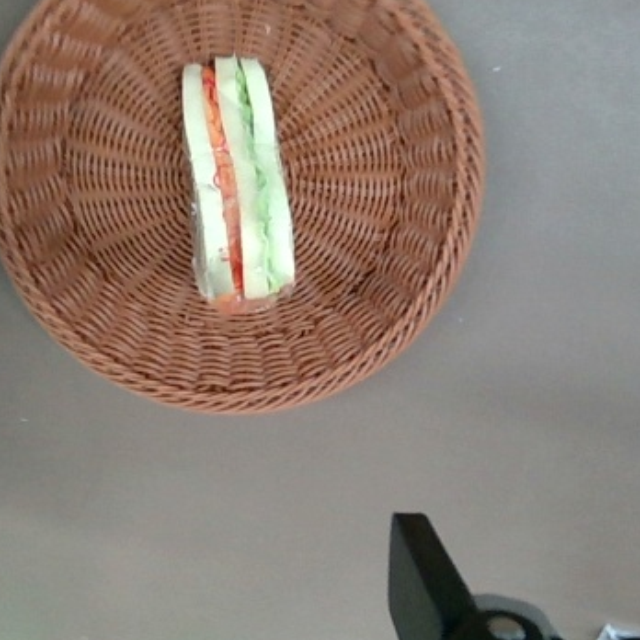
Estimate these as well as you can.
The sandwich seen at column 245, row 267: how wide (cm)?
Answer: 5 cm
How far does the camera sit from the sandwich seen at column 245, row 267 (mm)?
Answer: 368 mm
